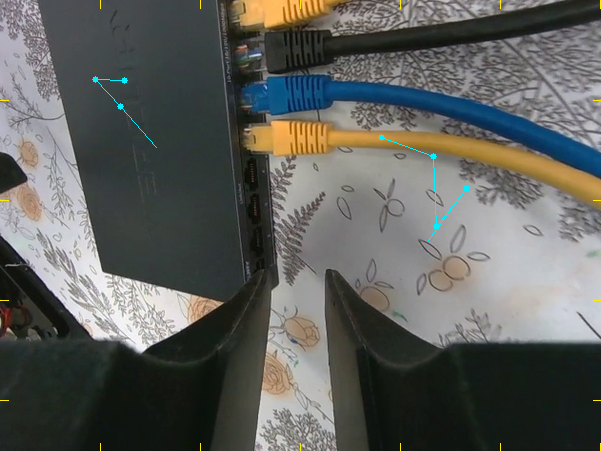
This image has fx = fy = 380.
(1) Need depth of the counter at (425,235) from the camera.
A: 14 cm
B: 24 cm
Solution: A
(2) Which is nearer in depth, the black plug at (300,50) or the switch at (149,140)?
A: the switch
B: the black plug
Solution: B
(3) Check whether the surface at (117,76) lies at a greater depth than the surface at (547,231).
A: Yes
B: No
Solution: A
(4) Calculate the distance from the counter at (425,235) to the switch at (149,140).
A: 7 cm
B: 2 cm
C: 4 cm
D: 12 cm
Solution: D
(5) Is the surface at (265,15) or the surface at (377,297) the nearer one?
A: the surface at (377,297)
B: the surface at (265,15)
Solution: B
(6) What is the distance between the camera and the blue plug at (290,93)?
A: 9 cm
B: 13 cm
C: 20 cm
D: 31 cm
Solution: B
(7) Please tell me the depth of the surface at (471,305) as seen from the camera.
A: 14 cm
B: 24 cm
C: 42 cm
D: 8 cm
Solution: A
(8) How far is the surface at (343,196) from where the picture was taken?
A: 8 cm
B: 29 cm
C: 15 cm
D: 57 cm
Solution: C
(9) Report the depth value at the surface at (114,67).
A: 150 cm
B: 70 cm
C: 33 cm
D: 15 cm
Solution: D
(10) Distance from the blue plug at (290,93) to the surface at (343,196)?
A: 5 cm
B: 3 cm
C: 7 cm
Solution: A
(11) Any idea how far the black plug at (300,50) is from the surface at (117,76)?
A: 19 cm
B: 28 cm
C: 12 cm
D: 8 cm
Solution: D
